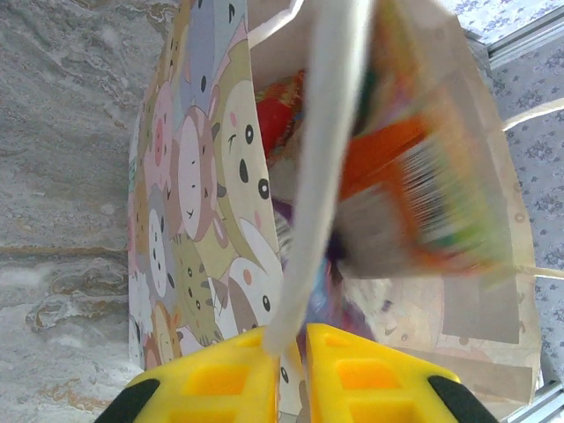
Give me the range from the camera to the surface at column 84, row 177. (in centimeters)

31 centimeters.

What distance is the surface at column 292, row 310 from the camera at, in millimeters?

80 millimeters.

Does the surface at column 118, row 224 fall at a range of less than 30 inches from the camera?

Yes.

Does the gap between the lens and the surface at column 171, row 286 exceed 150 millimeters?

Yes.

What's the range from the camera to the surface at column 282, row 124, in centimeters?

23 centimeters.

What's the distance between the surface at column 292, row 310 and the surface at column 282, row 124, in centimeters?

17 centimeters.

